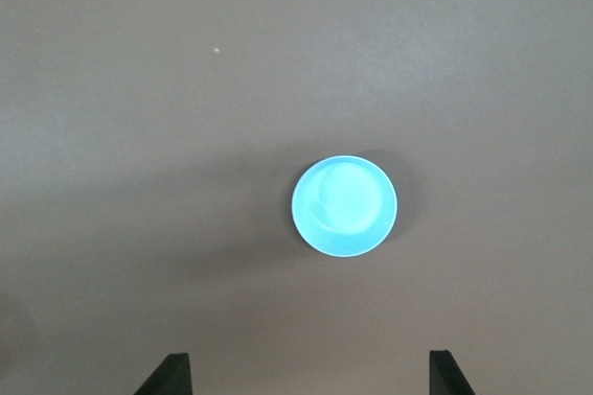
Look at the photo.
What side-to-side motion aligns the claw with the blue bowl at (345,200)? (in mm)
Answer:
right: 24
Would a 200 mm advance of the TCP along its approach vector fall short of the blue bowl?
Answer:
yes
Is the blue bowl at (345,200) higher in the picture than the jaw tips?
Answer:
yes
